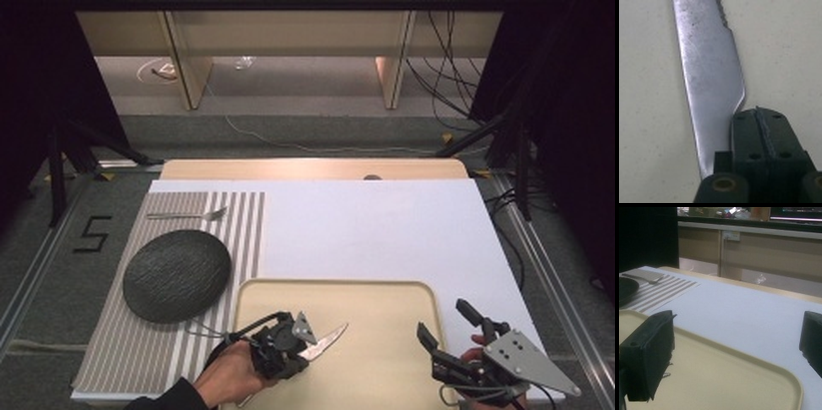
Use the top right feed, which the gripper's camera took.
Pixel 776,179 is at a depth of 7.0 centimeters.
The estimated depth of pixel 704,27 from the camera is 11.0 centimeters.
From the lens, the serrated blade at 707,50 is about 10.7 centimeters away.
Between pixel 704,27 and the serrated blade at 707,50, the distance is 0.9 centimeters.
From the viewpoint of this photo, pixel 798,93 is 11.6 centimeters away.
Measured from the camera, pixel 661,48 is 11.3 centimeters away.
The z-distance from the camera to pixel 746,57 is 11.0 centimeters.
